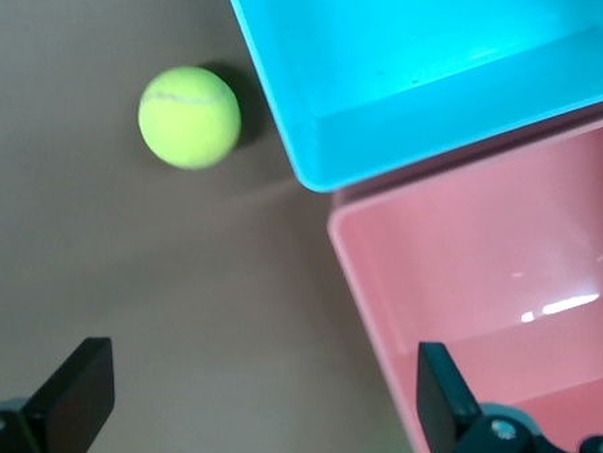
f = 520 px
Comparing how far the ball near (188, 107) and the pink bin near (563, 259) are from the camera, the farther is the pink bin.
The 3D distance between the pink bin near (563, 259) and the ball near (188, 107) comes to 34.1 cm.
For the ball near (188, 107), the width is 6.6 cm.
